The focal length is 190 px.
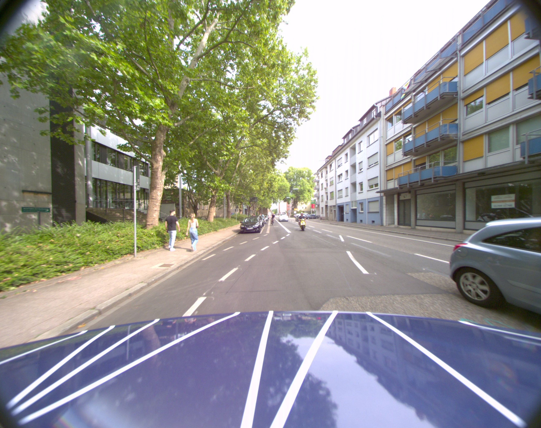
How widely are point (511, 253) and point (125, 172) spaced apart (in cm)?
3034

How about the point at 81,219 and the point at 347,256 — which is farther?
the point at 81,219

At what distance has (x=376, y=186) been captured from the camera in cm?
2261

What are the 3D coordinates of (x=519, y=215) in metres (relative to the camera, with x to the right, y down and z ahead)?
(23.85, -0.10, 18.28)

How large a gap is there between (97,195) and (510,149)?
32.1 metres

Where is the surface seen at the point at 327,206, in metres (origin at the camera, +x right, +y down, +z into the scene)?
(12.74, -2.20, 43.55)

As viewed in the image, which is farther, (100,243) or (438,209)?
(438,209)

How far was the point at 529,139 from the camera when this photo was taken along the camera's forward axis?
9216mm

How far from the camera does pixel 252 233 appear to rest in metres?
18.0

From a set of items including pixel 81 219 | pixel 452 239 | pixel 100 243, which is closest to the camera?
pixel 452 239

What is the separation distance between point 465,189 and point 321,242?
1029 centimetres

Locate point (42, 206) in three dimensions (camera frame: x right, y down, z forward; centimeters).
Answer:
(-1298, -52, 1076)

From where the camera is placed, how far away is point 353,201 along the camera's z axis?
2847 cm

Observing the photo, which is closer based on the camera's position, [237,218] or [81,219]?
[81,219]

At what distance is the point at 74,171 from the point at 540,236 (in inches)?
770

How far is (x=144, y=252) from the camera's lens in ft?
24.5

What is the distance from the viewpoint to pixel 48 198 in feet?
36.2

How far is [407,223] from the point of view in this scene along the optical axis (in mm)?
17431

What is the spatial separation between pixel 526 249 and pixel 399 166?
61.3 feet

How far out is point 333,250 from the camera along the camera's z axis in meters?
8.53

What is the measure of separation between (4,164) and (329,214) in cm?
4065

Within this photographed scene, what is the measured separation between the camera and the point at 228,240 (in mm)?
12752

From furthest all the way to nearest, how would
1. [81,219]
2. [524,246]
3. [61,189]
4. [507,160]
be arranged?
[81,219], [61,189], [507,160], [524,246]
